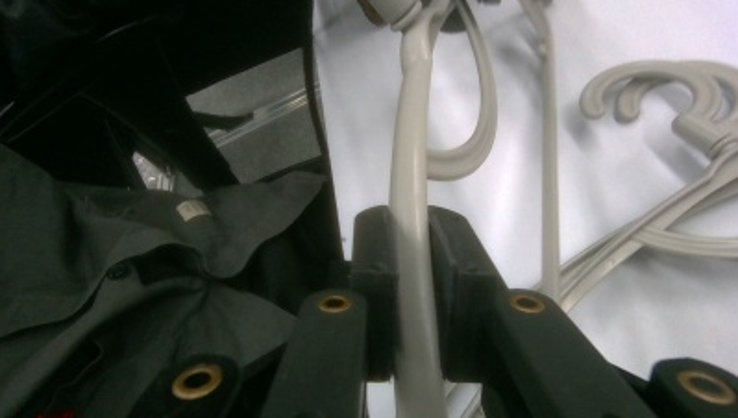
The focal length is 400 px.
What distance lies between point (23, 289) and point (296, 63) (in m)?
1.373

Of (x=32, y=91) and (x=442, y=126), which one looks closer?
(x=442, y=126)

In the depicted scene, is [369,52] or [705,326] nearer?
[705,326]

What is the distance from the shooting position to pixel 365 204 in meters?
0.277

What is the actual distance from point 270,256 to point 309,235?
0.041 metres

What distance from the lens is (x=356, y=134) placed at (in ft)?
1.036

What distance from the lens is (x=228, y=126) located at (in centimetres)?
149.3

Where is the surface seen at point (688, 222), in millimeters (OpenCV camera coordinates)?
(156, 7, 195)

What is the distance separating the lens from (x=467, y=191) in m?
0.252

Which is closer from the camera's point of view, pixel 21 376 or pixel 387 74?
pixel 21 376

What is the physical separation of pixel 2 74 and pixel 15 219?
15.5 centimetres

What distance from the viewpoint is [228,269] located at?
35.9 centimetres

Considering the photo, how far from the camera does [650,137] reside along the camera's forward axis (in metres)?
0.224

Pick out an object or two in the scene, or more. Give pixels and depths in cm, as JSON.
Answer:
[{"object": "dark sleeve", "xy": [145, 267], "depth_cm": 31.8}]

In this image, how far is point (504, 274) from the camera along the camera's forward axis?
0.217 metres

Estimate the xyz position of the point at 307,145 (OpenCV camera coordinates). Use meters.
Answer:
(-0.194, -0.204, 1.286)

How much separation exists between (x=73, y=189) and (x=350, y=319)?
0.462 metres

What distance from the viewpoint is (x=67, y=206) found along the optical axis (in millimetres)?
364
